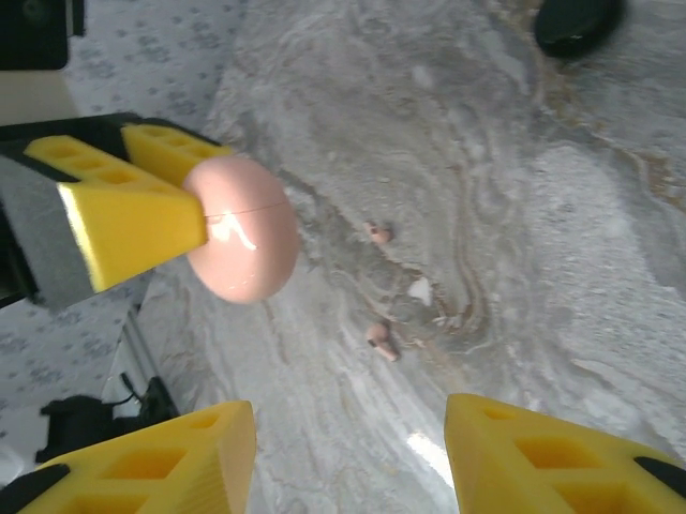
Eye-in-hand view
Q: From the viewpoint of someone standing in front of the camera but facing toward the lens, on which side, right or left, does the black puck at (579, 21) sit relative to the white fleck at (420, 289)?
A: Left.
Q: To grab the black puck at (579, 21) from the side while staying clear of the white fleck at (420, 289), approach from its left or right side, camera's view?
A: Right.
